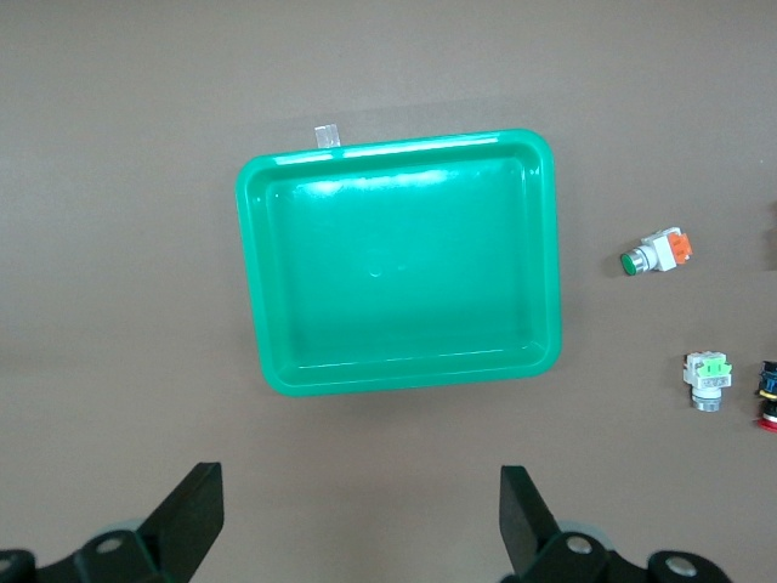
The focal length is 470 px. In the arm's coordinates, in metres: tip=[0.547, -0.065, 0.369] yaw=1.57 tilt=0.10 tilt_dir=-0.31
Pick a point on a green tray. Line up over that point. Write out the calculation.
Green tray: pixel (403, 258)
Going straight down, the gripper lands at: (393, 289)
Offset right in the picture ≈ 0.012 m
Offset up in the picture ≈ 0.035 m
Picture right, in the arm's axes = (cos(yaw), sin(yaw)) = (cos(1.57), sin(1.57)) = (0.001, 1.000)
Picture up, in the arm's axes = (-sin(yaw), cos(yaw)) = (-1.000, 0.001)
Move = offset right × picture right + offset up × picture up = 0.012 × (0.001, 1.000) + 0.035 × (-1.000, 0.001) = (-0.035, 0.012) m
Target = tip + move = (0.547, -0.065) + (-0.035, 0.012) = (0.512, -0.053) m
Length of the move = √((-0.035)² + 0.012²) = 0.037 m
Already lined up (within 0.02 m)? 0.037 ≥ 0.02, so no
